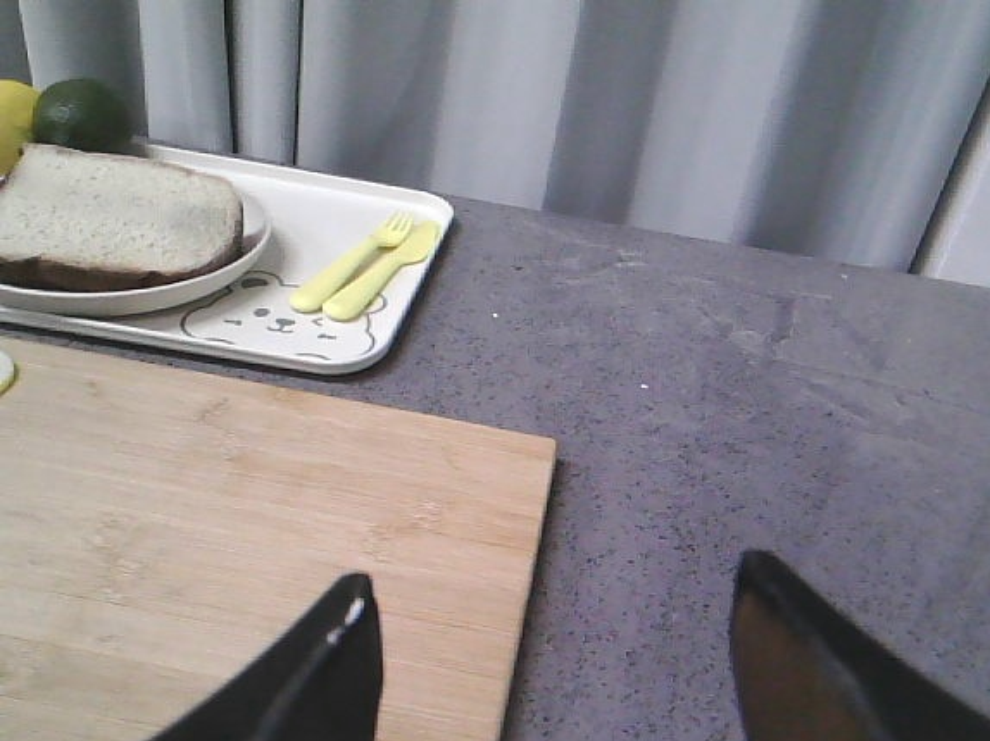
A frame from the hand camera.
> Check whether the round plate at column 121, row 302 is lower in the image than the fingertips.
no
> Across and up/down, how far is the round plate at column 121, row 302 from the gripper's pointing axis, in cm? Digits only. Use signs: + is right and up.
(-24.5, -5.0)
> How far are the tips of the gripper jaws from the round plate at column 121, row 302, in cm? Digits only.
44.7
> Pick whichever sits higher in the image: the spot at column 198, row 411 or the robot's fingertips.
the spot at column 198, row 411
